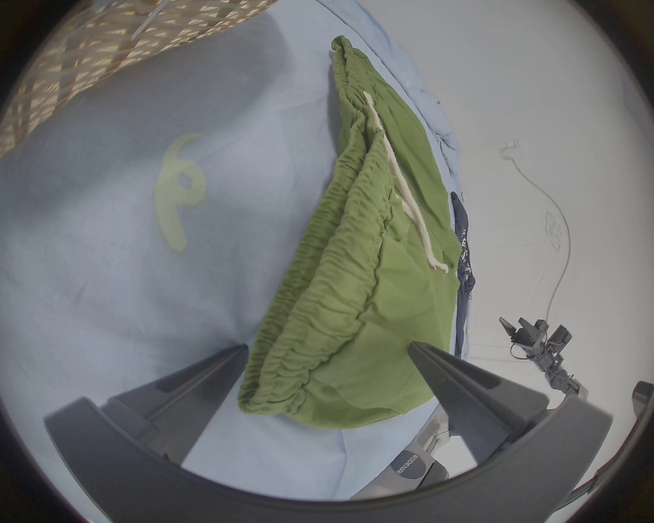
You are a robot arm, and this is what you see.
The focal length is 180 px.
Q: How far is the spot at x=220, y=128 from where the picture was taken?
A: 2.7 inches
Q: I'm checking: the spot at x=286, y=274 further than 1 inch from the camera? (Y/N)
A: Y
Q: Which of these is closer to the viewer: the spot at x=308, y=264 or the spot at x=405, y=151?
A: The spot at x=308, y=264
